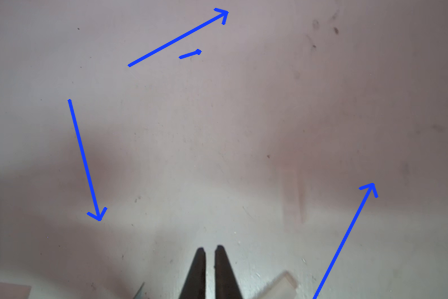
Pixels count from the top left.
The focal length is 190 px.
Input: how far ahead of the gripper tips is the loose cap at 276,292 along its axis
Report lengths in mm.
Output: 20
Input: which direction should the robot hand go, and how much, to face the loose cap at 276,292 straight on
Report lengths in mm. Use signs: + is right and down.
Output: (48, 65)
